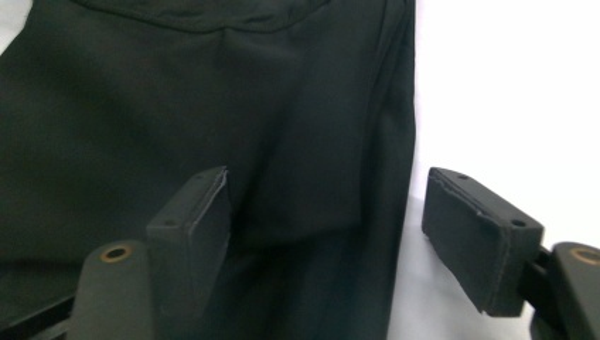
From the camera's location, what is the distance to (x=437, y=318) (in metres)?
0.116

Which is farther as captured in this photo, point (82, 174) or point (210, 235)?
point (82, 174)

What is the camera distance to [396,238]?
0.351 ft

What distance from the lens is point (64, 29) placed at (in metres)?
0.175

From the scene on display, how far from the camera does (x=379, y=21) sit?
6.20 inches

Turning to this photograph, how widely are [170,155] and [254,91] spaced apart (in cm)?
5.4

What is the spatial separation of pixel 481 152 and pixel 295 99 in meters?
0.089

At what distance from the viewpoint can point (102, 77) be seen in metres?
0.168

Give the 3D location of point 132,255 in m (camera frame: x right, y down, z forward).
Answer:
(-0.035, 0.018, 0.064)

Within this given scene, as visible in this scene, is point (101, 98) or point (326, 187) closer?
point (326, 187)

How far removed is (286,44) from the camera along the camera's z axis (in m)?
0.165

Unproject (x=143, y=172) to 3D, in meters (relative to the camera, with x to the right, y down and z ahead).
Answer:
(-0.078, 0.001, 0.154)

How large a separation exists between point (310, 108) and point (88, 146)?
0.117 meters

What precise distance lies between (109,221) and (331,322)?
112 millimetres

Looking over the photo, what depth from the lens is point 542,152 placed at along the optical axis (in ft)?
0.436

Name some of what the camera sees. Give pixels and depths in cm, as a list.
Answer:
- cloth [176, 91]: 16.5 cm

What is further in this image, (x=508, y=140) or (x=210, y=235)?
(x=508, y=140)

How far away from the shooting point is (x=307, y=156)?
136 mm
